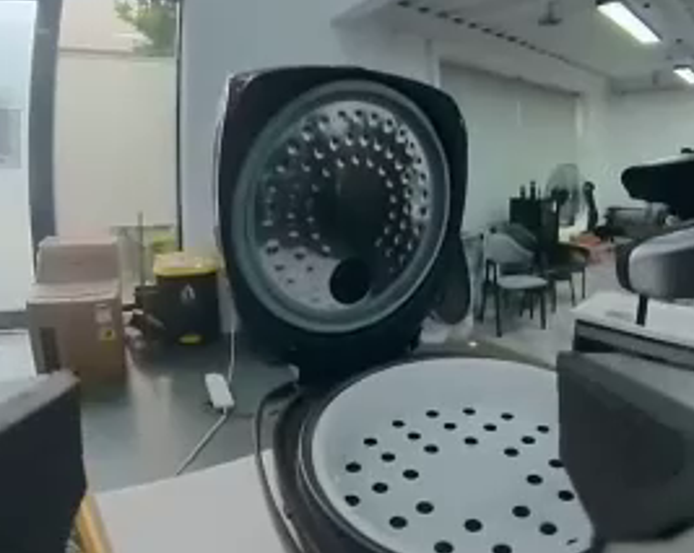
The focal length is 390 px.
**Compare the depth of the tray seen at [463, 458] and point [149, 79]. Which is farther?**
Point [149, 79], by depth.

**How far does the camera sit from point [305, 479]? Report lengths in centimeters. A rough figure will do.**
The camera is 25 centimeters from point [305, 479].

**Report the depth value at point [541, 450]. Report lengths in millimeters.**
That's 309 millimeters.

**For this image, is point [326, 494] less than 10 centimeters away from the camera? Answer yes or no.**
No.

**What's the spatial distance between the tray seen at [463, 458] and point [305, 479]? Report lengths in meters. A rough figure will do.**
About 0.14 meters apart.

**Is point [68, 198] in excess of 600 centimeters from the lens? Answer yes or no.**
No.

